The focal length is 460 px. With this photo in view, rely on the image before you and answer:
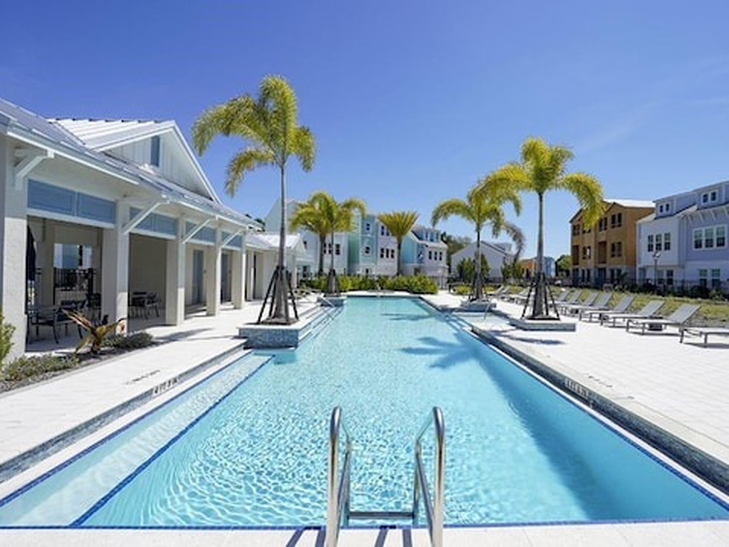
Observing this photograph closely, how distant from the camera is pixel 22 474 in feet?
15.1

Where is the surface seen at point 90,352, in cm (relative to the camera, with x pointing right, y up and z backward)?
(-575, -167, -1019)

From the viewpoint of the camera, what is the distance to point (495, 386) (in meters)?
9.15

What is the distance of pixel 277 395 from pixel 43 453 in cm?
386

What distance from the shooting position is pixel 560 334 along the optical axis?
14.4m

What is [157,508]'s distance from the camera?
4.52 meters

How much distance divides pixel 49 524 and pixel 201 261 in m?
22.3

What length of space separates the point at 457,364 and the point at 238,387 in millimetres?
5134

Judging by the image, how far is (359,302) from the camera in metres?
31.8

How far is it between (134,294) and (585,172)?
55.1ft

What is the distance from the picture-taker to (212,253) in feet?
62.3

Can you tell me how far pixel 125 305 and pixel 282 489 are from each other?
9.87 metres

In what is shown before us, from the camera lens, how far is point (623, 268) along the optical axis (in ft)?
146

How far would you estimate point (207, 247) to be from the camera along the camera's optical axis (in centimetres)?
1936

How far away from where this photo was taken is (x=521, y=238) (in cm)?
3485

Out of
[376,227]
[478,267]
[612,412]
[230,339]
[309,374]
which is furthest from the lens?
[376,227]

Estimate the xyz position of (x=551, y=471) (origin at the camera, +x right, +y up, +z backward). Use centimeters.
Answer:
(219, -231, -529)

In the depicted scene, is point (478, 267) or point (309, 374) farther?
point (478, 267)

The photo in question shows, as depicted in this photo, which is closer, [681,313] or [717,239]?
[681,313]

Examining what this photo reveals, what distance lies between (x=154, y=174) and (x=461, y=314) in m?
14.6

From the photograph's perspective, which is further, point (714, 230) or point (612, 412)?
point (714, 230)

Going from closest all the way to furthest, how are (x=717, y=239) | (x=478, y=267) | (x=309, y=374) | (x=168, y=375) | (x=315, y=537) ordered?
1. (x=315, y=537)
2. (x=168, y=375)
3. (x=309, y=374)
4. (x=478, y=267)
5. (x=717, y=239)

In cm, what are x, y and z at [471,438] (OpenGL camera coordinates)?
(148, -227, -634)
